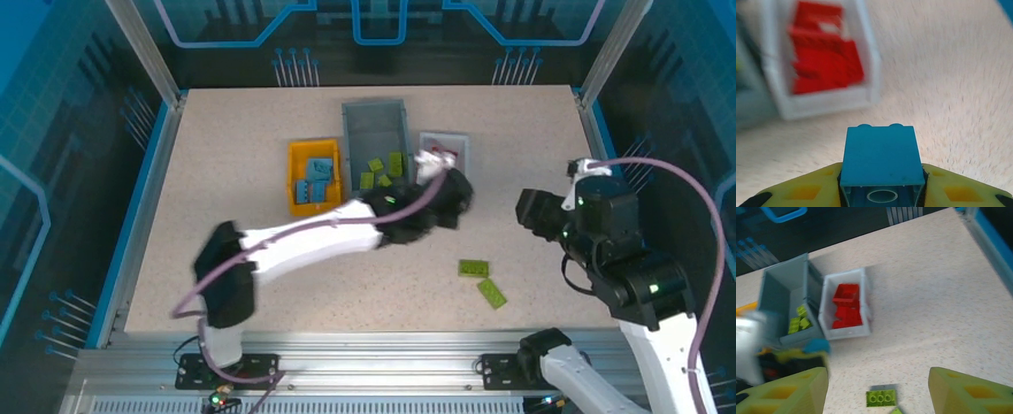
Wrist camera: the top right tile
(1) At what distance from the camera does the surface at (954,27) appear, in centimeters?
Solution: 36.9 cm
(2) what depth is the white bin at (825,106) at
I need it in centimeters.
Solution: 23.7 cm
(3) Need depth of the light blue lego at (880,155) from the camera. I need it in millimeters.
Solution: 80 mm
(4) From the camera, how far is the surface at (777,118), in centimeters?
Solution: 25.6 cm
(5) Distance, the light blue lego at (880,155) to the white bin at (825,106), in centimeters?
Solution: 17.0 cm
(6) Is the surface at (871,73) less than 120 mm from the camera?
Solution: No
